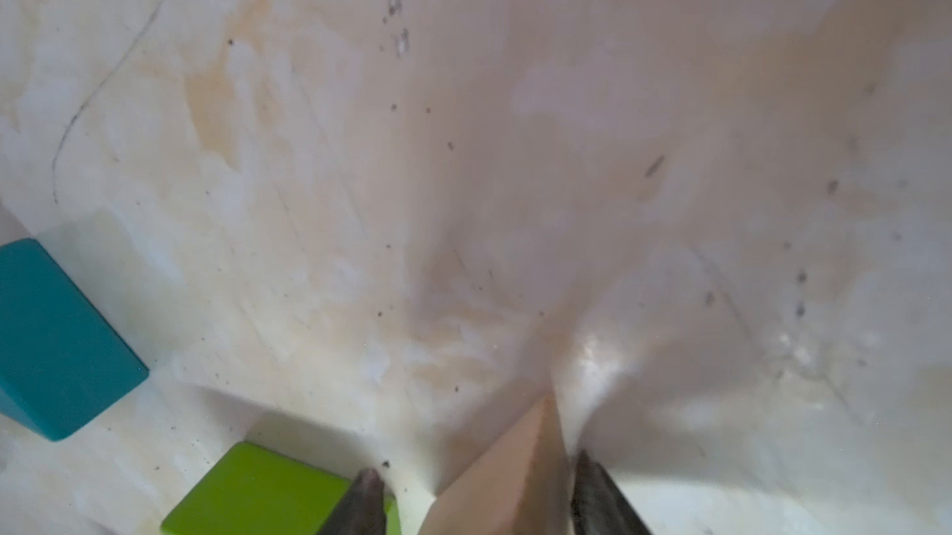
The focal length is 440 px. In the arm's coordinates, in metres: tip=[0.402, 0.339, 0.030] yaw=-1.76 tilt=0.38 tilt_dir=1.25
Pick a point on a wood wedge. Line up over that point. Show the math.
Wood wedge: pixel (497, 530)
Where the gripper would land: (482, 492)
Gap right in the image ≈ 0.007 m
Gap up in the image ≈ 0.011 m (as if seen from straight overhead; perspective puts the point's pixel below the landing spot)
Image right, in the arm's axes = (cos(yaw), sin(yaw)) = (cos(-1.76), sin(-1.76)) = (-0.188, -0.982)
Image up, in the arm's axes = (-sin(yaw), cos(yaw)) = (0.982, -0.188)
Move = gap right · image right + gap up · image up = 0.007 · (-0.188, -0.982) + 0.011 · (0.982, -0.188) = (0.009, -0.009) m
Goal = tip + move = (0.402, 0.339) + (0.009, -0.009) = (0.411, 0.330) m
Length of the move = √(0.009² + (-0.009)²) = 0.013 m
Lined up already (within 0.02 m)? 0.013 < 0.02, so yes
